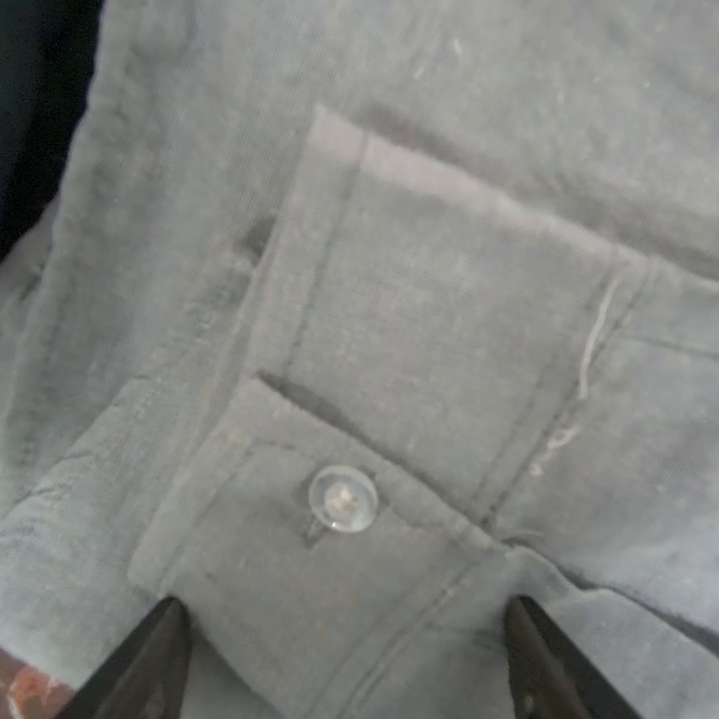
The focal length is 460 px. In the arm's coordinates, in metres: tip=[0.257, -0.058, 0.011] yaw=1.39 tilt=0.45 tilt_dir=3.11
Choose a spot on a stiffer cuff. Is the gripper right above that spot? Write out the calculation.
Stiffer cuff: pixel (331, 559)
Spot straight below the gripper: (342, 630)
Offset right in the picture: about -0.002 m
Offset up in the picture: about 0.015 m
Picture right, in the arm's axes = (cos(yaw), sin(yaw)) = (cos(1.39), sin(1.39)) = (0.180, 0.984)
Picture up, in the arm's axes = (-sin(yaw), cos(yaw)) = (-0.984, 0.180)
Move = offset right * picture right + offset up * picture up = -0.002 * (0.180, 0.984) + 0.015 * (-0.984, 0.180) = (-0.015, 0.001) m
Target = tip + move = (0.257, -0.058) + (-0.015, 0.001) = (0.242, -0.057) m
Length of the move = sqrt((-0.015)^2 + 0.001^2) = 0.015 m
Lined up (within 0.02 m)? 0.015 < 0.02, so yes
